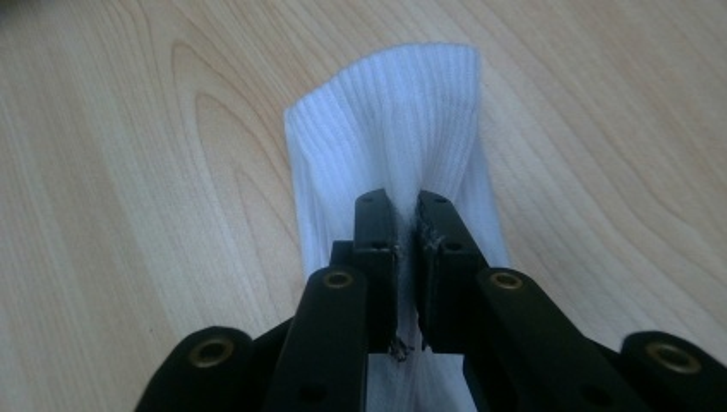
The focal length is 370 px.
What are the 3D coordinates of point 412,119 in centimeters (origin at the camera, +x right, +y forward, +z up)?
(1.4, 10.6, 2.5)

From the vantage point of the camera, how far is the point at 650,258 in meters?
0.130

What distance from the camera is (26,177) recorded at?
5.94 inches

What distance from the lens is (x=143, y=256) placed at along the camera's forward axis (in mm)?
140

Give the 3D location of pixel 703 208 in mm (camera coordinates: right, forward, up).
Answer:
(122, 132, -1)

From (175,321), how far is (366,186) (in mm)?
86

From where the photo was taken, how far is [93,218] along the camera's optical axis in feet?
0.475

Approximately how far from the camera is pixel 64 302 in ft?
0.452

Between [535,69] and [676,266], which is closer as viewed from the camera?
[676,266]

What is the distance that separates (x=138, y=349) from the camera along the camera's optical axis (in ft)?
0.434

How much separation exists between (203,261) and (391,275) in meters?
0.090

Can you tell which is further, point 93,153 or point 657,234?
point 93,153

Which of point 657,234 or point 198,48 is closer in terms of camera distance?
point 657,234

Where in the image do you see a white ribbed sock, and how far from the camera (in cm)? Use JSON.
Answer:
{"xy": [403, 112], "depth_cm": 10.6}

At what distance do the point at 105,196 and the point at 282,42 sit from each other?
9.5 centimetres

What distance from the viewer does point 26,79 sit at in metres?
0.162

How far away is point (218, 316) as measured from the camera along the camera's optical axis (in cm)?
13.3

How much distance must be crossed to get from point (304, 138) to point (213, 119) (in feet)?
0.171
